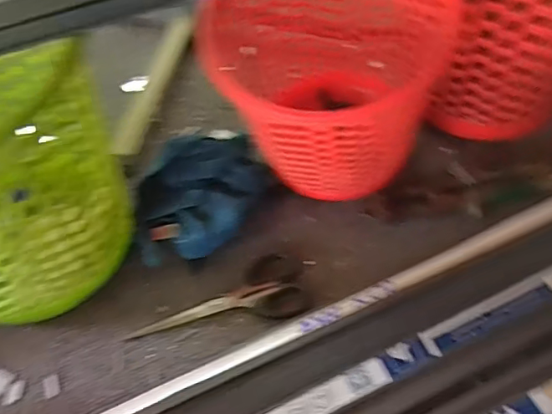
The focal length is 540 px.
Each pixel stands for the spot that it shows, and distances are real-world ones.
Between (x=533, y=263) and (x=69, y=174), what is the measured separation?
399mm

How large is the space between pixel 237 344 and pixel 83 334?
148mm

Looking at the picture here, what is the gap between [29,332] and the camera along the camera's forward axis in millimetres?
500

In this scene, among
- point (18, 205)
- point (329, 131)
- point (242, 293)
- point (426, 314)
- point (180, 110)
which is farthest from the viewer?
point (180, 110)

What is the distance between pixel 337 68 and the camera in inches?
22.65

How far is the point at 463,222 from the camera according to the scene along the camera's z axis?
1.737 ft

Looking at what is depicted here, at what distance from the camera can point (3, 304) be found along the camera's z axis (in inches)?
17.84

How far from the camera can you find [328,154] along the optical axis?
0.45 metres

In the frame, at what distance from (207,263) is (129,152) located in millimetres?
159

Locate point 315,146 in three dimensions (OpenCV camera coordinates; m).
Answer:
(0.032, -0.049, 0.441)

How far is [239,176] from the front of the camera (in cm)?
52.4

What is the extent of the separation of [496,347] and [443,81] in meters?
0.25

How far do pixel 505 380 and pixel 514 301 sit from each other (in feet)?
0.23

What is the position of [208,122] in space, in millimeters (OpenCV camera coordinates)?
(-80, -100, 643)

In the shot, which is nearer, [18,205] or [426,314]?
[18,205]

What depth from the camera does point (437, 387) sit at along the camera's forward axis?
43.3 centimetres

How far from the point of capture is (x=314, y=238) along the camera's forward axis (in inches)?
20.99

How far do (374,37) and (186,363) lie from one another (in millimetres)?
357

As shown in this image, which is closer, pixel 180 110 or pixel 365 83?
pixel 365 83

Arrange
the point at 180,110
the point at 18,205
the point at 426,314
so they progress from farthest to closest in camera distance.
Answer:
the point at 180,110 → the point at 426,314 → the point at 18,205

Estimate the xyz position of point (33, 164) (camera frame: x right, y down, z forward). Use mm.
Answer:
(-159, -28, 356)

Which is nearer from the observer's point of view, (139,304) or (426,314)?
(426,314)

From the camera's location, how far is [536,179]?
53.3 centimetres
